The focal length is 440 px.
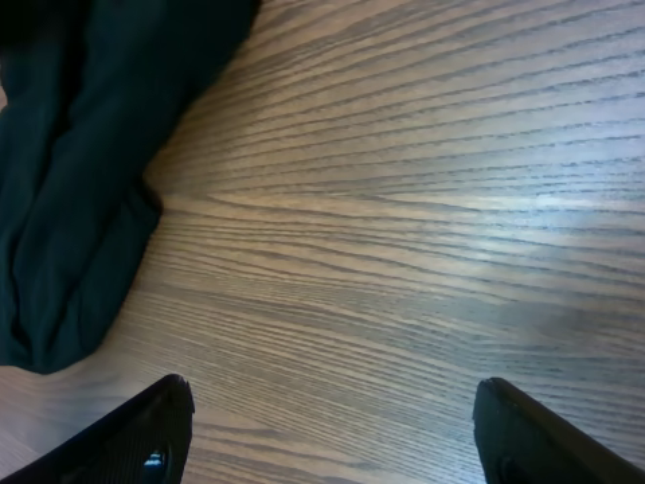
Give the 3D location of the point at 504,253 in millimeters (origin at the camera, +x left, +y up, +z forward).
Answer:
(-93, -6, 219)

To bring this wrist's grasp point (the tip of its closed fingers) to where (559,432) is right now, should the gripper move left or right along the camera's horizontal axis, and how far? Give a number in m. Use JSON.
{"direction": "right", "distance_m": 0.034}

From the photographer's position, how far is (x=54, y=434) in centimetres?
46.9

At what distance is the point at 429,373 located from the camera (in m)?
0.243

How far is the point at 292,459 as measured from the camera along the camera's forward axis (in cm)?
29.8

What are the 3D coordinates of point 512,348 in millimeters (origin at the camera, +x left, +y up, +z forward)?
(-97, -54, 219)

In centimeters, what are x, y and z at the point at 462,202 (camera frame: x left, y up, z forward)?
(-7.4, 2.1, 22.8)

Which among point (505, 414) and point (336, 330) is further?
point (336, 330)

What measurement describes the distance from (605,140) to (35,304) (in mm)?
434

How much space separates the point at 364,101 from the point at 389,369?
0.158m

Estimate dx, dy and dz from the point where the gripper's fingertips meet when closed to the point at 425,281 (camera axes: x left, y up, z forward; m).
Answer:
(-0.055, 0.012, 0.147)

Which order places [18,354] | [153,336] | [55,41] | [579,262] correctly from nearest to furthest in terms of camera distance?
[579,262] → [55,41] → [153,336] → [18,354]

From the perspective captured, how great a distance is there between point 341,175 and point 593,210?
13.5 cm

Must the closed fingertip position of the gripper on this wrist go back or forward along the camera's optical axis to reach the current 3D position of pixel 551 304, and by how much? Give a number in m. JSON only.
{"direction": "forward", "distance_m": 0.114}

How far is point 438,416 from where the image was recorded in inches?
9.52

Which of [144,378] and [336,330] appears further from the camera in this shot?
[144,378]

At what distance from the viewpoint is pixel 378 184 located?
0.831 ft

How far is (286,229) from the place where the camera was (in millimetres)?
290

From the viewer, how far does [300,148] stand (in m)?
0.280

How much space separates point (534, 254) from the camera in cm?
21.2

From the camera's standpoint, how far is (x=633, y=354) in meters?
0.192

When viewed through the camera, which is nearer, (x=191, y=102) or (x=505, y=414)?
(x=505, y=414)

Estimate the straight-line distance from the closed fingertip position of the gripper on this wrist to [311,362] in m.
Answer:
0.196

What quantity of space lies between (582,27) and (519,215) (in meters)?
0.090

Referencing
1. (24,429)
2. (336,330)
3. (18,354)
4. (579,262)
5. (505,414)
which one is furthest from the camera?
(24,429)

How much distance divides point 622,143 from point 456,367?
136 millimetres

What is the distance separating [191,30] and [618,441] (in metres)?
0.330
